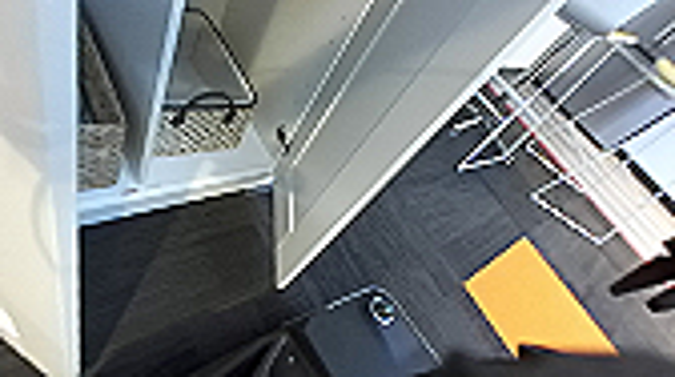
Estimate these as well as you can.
Could you estimate how much farther the point at [632, 226] is from the camera than the point at [371, 70]? Report lengths in millimetres. No need to be exact. Write numbers in words.
Answer:
one thousand seven hundred sixty-seven millimetres
Is the camera closer to the point at [126, 210] than to the point at [335, 182]?
Answer:
no
What is the depth value of the point at [130, 246]? Report lengths in millimetres. No need to be exact. Write numbers in words.
Answer:
eight hundred sixty-one millimetres
